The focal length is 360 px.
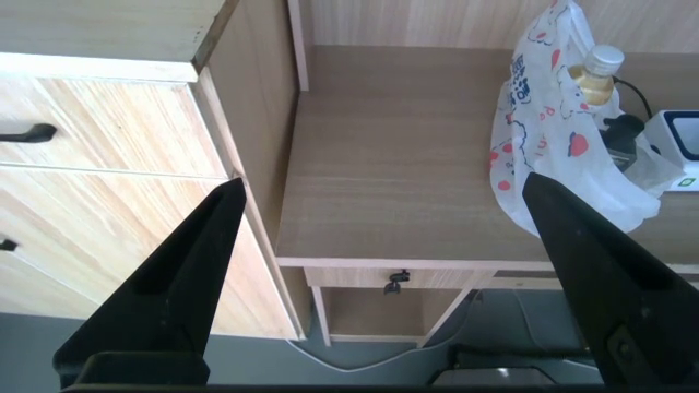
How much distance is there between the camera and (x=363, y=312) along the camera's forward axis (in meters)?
1.046

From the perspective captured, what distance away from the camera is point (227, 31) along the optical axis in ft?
1.120

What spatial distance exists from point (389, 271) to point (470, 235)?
0.122m

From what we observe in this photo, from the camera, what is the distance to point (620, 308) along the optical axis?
0.084 metres

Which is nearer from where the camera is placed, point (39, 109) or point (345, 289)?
point (39, 109)

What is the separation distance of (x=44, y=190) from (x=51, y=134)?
14.1 centimetres

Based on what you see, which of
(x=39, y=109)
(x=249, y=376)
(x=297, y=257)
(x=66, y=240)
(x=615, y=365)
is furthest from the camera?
(x=249, y=376)

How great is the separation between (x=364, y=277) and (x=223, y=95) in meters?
0.340

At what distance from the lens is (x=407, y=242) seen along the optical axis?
1.604 feet

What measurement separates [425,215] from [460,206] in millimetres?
55

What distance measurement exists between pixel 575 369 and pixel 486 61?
0.932 m

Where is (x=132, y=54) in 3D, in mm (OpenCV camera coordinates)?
(-169, -121, 286)

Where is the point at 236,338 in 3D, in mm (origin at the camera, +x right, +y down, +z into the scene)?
(-334, 400, 1106)

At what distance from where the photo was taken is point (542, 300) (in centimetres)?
118.9

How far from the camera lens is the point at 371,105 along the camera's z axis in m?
0.639

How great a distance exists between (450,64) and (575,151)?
0.356m

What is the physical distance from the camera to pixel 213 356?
1085mm

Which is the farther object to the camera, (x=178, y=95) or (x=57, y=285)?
(x=57, y=285)

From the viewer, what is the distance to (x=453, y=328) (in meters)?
1.133

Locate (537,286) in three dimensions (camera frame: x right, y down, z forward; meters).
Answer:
(0.313, 0.131, 0.598)

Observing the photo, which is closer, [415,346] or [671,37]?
[671,37]

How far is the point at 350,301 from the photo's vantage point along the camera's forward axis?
3.486 feet

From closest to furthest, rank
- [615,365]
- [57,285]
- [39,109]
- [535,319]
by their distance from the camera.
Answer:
[615,365], [39,109], [57,285], [535,319]
